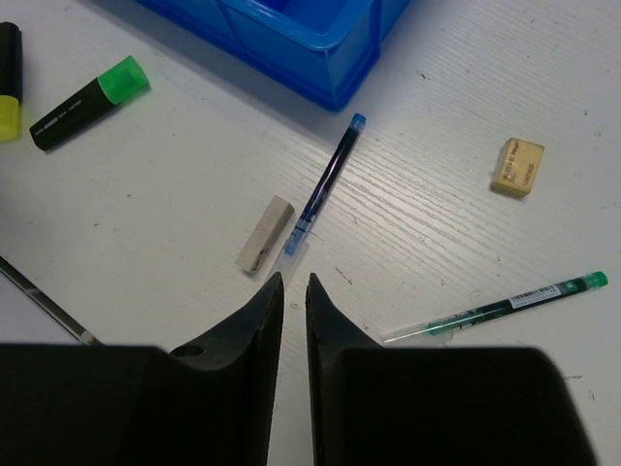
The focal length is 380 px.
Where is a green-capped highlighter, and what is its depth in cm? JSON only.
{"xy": [123, 80], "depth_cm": 29.5}
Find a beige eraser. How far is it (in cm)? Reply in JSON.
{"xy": [275, 218], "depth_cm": 25.5}
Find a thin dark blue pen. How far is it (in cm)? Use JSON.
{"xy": [294, 243], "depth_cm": 26.4}
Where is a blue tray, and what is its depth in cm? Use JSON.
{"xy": [317, 46], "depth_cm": 19.5}
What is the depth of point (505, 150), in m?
0.249
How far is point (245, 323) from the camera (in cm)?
9.6
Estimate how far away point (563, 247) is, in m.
0.241
